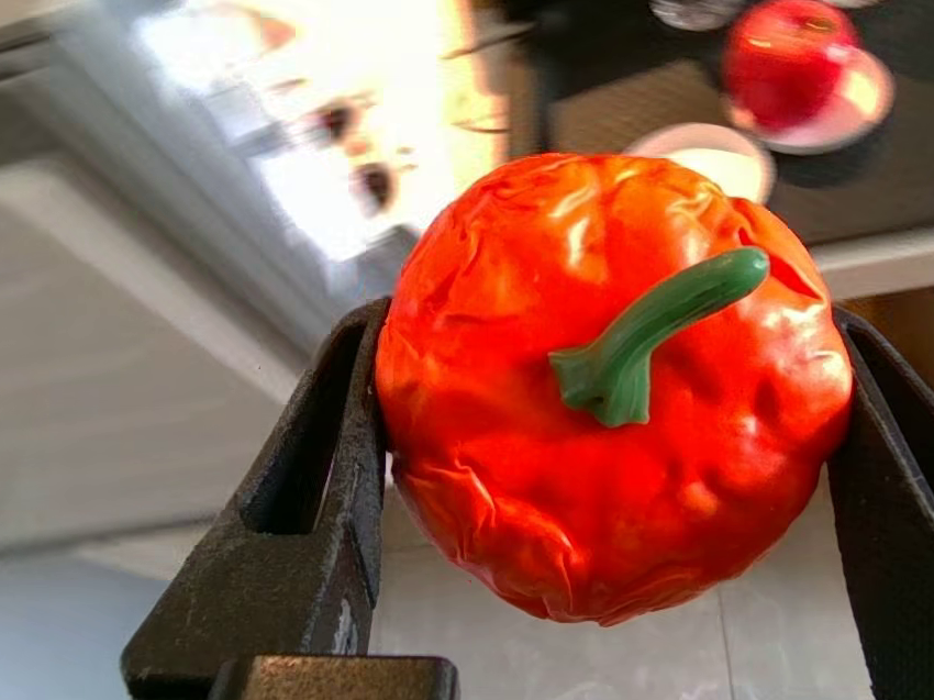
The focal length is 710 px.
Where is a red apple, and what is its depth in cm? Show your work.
Location: (792, 42)
Endpoints: (742, 18), (830, 96)
Span in pixels = sqrt((830 - 742)**2 + (96 - 18)**2) = 118 px
True span ~ 7.6 cm
Depth = focal length * true span / span in pixels = 710 * 7.6 / 118 = 45.7 cm
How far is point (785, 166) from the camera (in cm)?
51.3
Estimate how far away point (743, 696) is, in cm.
108.3
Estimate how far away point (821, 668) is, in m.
1.08
